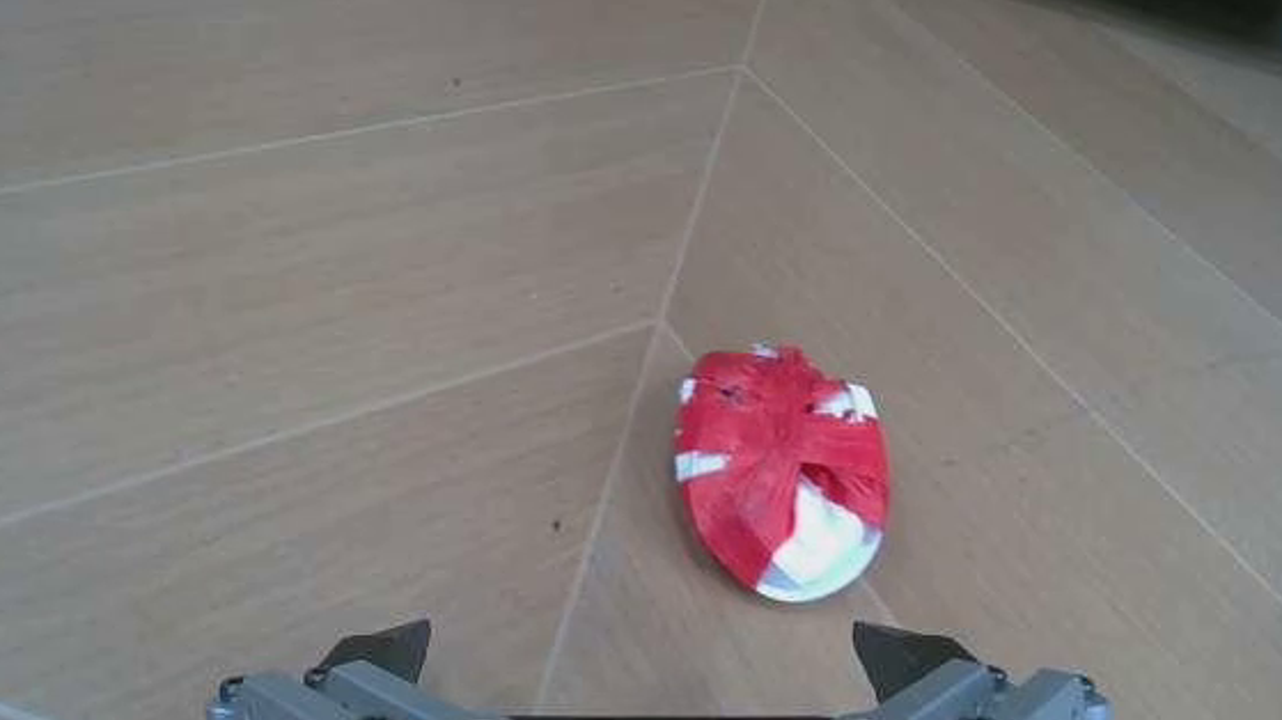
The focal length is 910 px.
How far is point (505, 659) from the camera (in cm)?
25.2
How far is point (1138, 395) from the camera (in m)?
0.37
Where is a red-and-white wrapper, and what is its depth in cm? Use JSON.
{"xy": [780, 443], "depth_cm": 27.2}
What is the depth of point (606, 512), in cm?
28.7
